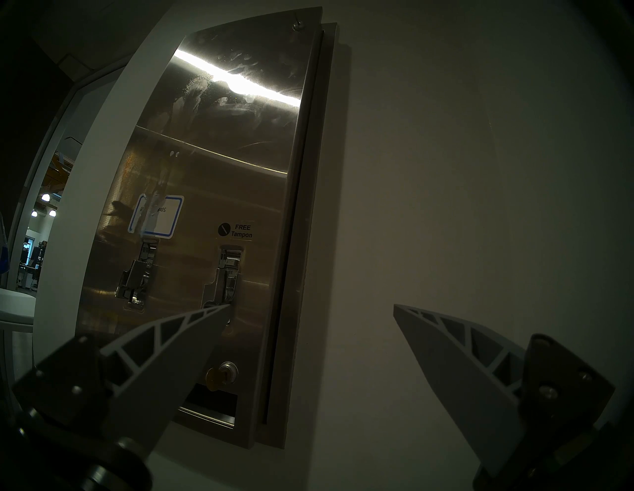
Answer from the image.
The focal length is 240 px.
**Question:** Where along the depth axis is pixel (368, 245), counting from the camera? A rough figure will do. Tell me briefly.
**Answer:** Depth: 0.30 m.

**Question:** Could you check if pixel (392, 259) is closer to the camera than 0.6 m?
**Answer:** Yes.

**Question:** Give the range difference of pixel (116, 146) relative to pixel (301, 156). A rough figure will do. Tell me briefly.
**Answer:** By about 0.12 m.

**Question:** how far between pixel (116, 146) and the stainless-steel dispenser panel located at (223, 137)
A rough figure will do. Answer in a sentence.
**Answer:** My estimate is 0.33 m.

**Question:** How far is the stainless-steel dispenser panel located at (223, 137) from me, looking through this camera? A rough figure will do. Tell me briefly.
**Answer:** Depth: 0.32 m.

